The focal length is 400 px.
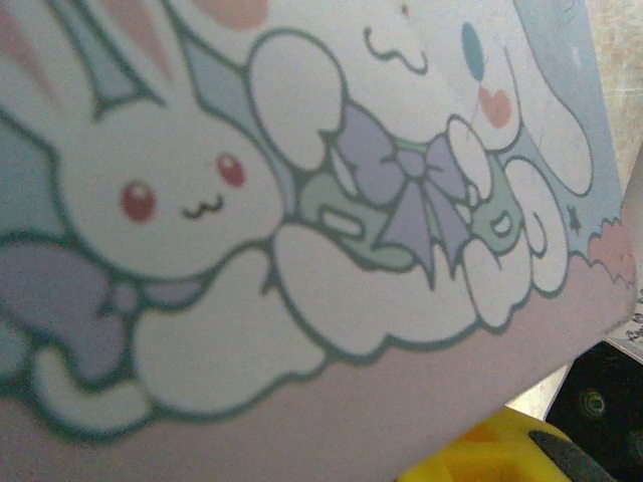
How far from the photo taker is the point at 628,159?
0.48 m

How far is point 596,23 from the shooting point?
321mm

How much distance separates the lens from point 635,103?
43.9 cm

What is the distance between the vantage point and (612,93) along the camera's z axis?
384 mm
